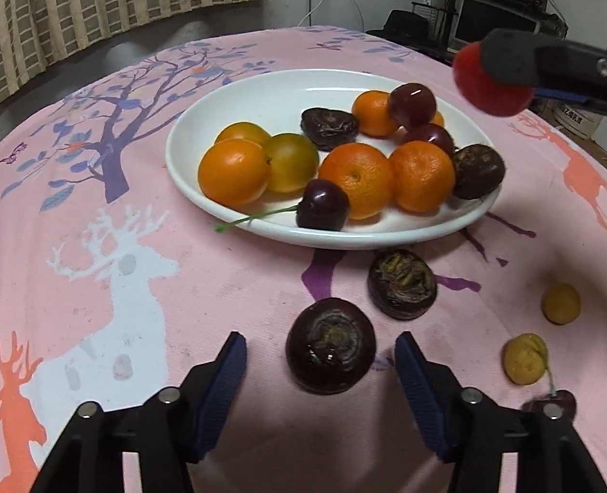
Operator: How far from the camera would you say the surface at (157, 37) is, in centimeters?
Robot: approx. 75 cm
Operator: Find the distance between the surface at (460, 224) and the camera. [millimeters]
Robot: approx. 133 mm
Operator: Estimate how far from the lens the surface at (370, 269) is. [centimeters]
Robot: approx. 14 cm
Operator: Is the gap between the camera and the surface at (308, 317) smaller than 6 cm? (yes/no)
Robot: no
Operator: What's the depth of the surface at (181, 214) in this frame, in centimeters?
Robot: approx. 19 cm
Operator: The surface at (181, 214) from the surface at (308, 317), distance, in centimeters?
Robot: approx. 12 cm
